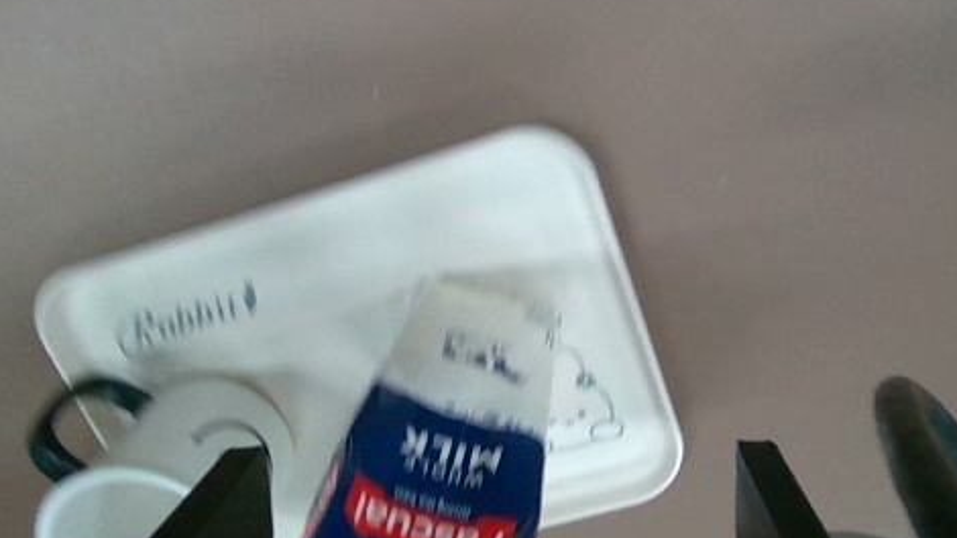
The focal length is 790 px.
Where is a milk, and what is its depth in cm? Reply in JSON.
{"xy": [440, 494], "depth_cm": 24.6}
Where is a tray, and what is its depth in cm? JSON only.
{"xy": [487, 206], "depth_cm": 39.2}
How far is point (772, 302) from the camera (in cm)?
40.8
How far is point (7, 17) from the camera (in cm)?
37.5
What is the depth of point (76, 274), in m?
0.410
